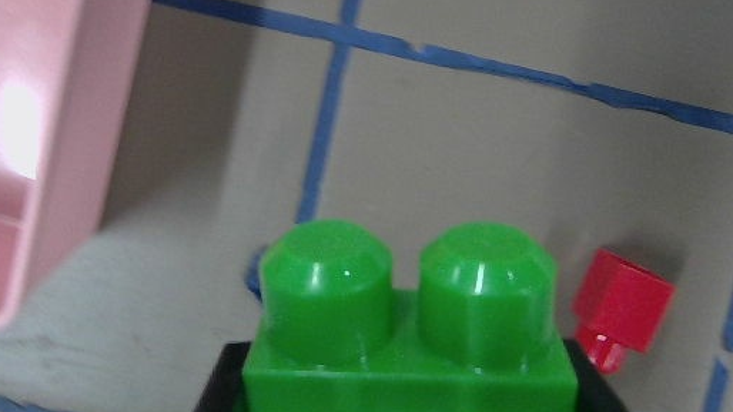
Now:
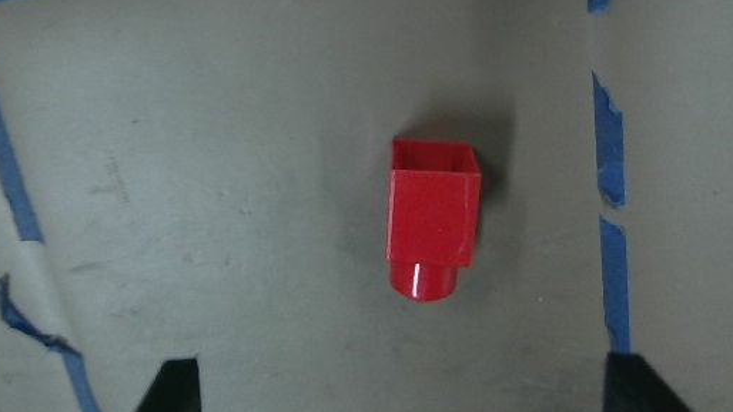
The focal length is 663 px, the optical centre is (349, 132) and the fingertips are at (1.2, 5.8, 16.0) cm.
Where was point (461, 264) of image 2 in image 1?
[638, 349]
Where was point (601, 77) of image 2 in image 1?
out of view
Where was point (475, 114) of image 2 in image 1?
[661, 250]
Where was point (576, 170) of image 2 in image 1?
[711, 315]
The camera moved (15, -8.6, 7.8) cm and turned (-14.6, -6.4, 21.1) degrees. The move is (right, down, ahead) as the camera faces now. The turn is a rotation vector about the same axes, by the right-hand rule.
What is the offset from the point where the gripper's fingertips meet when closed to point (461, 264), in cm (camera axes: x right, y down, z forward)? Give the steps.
In image 1: (638, 349)
Lens distortion: small
Corrected for the turn = (638, 349) rotated by (14.6, 6.4, -21.1) degrees = (751, 50)
Shift in x = 751 - 461 = 290 px
Pixels from centre = 751 - 349 = 402 px
Depth = (focal length · move right - pixels from centre · move ahead) / shift = (663 · 15 - 402 · 7.8) / 290 = (9945 - 3135.6) / 290 = 6809.4 / 290 = 23.5 cm
Right of the camera = (x - centre x) · depth / focal length = (461 - 349) · 23.5 / 663 = 4.0 cm
Down from the camera = (y - centre y) · depth / focal length = (264 - 132) · 23.5 / 663 = 4.7 cm
Offset = (right, down, depth) - fingertips = (4.0, 4.7, 23.5) - (1.2, 5.8, 16.0) = (2.8, -1.1, 7.5) cm
Between the fingers? no
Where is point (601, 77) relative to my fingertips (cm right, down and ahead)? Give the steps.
In image 1: out of view, so can't triangulate
Depth ≈ 24.3 cm
Right of the camera = (x - centre x) · depth / focal length = (601 - 349) · 24.3 / 663 = 9.2 cm
Down from the camera = (y - centre y) · depth / focal length = (77 - 132) · 24.3 / 663 = -2.0 cm
Offset = (right, down, depth) - fingertips = (9.2, -2.0, 24.3) - (1.2, 5.8, 16.0) = (8.0, -7.8, 8.3) cm
Between the fingers? no
